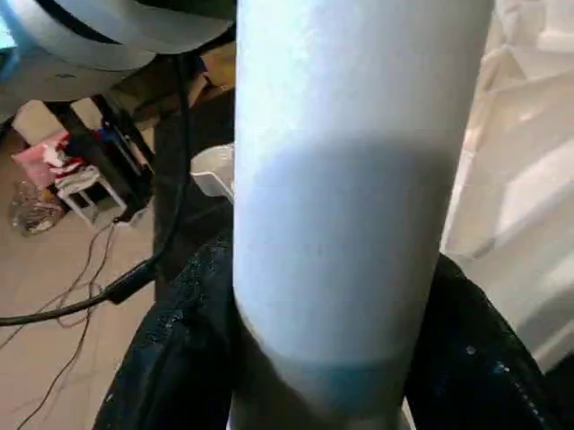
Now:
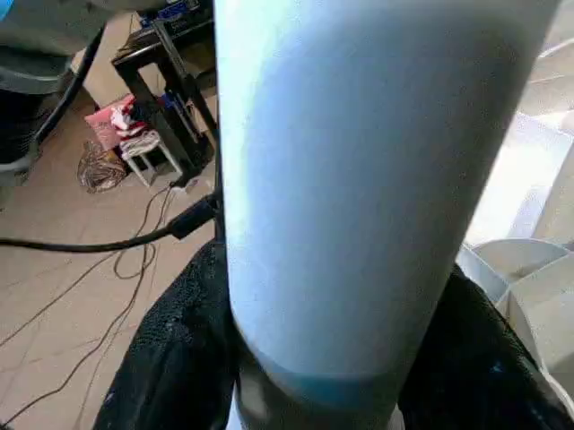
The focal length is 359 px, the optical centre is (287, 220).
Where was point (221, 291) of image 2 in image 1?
on the gripper
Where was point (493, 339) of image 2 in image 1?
on the gripper
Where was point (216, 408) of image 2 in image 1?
on the gripper
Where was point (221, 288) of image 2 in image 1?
on the gripper
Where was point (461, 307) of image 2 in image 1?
on the gripper
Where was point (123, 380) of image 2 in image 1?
on the gripper
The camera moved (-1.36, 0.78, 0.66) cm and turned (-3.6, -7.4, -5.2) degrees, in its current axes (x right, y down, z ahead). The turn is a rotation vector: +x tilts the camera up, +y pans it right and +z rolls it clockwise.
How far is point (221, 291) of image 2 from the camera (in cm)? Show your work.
In image 1: it moves with the camera, so can't triangulate
Depth ≈ 7.4 cm
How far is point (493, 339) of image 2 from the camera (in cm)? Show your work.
In image 1: it moves with the camera, so can't triangulate
Depth ≈ 6.6 cm
